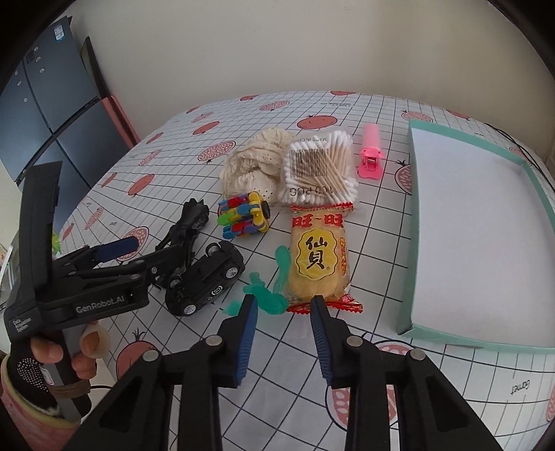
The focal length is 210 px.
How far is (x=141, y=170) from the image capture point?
39.8 centimetres

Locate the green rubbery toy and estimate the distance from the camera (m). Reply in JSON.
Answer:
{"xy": [265, 295], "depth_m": 0.133}

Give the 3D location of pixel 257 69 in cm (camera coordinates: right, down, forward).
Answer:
(-7.3, -53.9, 48.9)

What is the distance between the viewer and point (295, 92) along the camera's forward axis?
18.13 inches

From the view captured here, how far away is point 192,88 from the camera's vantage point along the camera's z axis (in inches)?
25.07

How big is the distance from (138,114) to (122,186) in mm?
997

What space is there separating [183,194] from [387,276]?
27.0cm

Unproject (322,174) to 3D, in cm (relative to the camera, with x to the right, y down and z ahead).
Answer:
(3.6, -6.1, 17.7)

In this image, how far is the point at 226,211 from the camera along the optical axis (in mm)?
184

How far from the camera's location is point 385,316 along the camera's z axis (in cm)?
12.8

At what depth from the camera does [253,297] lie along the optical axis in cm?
11.1

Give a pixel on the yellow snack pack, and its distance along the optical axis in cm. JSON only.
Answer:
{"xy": [317, 258], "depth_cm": 14.1}

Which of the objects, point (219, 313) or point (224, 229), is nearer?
point (219, 313)

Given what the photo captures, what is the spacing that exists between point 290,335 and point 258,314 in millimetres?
29

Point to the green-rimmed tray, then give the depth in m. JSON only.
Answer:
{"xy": [462, 243], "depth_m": 0.137}

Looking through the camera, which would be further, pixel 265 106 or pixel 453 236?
pixel 265 106

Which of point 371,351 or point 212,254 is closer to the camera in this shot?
point 371,351

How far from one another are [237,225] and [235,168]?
8.4 cm

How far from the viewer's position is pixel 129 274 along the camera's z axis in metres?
0.122

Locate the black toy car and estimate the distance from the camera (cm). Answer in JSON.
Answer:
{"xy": [205, 277], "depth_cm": 15.3}

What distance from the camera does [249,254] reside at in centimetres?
18.4
